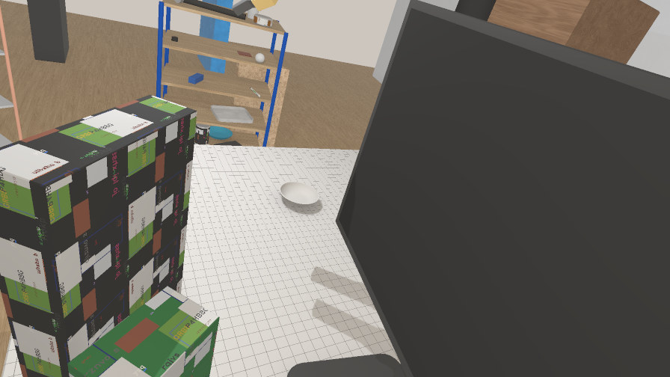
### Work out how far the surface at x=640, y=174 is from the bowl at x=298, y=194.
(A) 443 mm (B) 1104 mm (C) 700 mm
C

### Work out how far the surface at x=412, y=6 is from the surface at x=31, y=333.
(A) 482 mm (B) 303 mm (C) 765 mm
A

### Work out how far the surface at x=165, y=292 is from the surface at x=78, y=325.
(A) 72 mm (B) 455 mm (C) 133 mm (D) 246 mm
A

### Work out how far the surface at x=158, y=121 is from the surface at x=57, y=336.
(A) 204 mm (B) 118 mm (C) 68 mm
A

